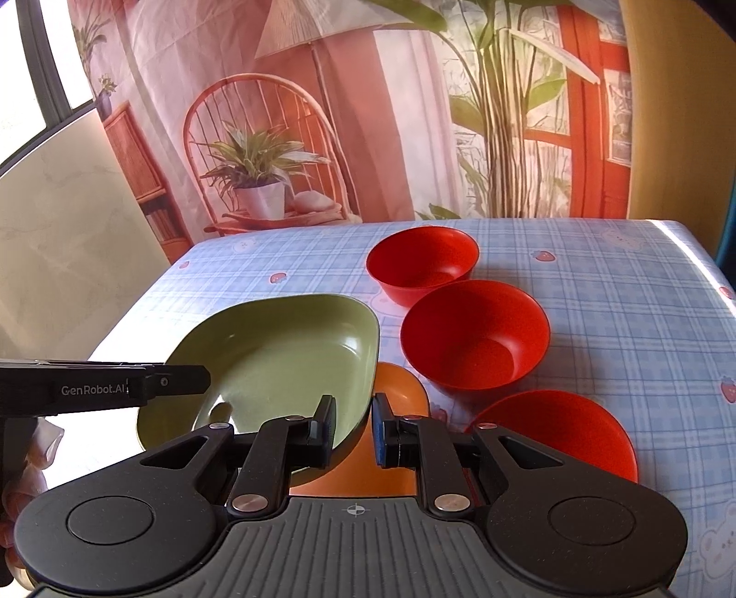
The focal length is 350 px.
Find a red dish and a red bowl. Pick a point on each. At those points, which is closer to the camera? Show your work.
Red dish: at (568, 422), depth ≈ 18.9 cm
Red bowl: at (412, 262), depth ≈ 40.3 cm
Compare the depths: 18.9 < 40.3
Closer to the camera: red dish
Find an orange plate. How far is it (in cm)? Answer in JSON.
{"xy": [407, 401], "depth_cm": 25.8}
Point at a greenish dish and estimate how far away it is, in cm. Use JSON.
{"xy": [272, 356], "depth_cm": 21.0}
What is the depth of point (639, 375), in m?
0.223
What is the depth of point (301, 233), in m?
0.593
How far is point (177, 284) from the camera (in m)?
0.579
